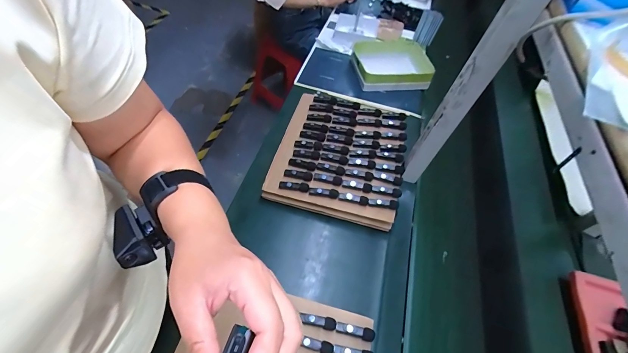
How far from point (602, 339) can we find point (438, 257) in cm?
31.1

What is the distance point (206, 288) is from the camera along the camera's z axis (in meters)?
0.200

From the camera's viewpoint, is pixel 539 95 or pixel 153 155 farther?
pixel 539 95

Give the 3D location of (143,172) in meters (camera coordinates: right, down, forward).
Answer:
(-0.174, -0.004, 0.304)

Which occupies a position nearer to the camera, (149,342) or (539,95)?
(149,342)

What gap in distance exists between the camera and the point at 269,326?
182 millimetres

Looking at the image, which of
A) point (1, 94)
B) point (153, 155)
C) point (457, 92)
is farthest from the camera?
point (457, 92)

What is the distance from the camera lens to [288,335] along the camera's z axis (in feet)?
0.640

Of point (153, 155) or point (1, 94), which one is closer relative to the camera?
point (1, 94)

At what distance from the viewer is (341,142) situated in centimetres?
73.9

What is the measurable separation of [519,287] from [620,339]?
10.14 inches

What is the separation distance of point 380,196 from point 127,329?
0.491 meters

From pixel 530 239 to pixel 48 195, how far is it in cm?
100.3

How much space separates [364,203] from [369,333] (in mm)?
254

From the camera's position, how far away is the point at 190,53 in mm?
2094

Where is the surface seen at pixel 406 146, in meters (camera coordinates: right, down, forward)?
(0.228, -0.074, 0.728)

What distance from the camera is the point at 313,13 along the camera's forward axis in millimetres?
1427

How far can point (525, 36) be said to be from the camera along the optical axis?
38.8cm

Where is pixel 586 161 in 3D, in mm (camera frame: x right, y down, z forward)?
(242, -14, 264)

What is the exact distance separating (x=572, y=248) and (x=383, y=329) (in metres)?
0.518

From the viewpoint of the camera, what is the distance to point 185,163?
316mm

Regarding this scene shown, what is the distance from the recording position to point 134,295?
0.328 m

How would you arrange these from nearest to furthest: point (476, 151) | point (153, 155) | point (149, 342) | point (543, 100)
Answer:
point (153, 155)
point (149, 342)
point (476, 151)
point (543, 100)
